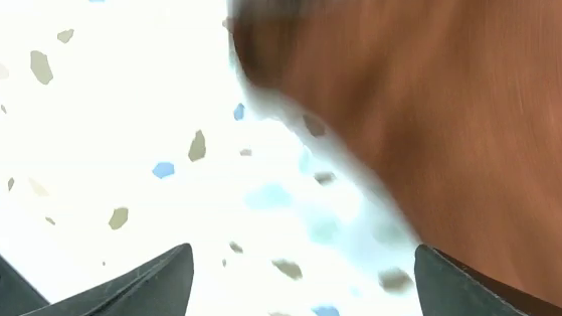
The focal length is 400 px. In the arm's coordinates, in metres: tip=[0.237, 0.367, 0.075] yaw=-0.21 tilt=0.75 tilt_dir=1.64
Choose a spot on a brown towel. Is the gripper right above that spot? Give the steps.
Brown towel: pixel (470, 83)
Spot straight below the gripper: (332, 224)
Error right in the picture ≈ 0.061 m
Error up in the picture ≈ 0.066 m
Picture right, in the arm's axes = (cos(yaw), sin(yaw)) = (cos(-0.21), sin(-0.21)) = (0.978, -0.208)
Picture up, in the arm's axes = (-sin(yaw), cos(yaw)) = (0.208, 0.978)
Move = error right × picture right + error up × picture up = 0.061 × (0.978, -0.208) + 0.066 × (0.208, 0.978) = (0.073, 0.052) m
New position = tip + move = (0.237, 0.367) + (0.073, 0.052) = (0.310, 0.419) m
Length of the move = √(0.073² + 0.052²) = 0.090 m
Lined up (within 0.02 m)? 0.090 ≥ 0.02, so no
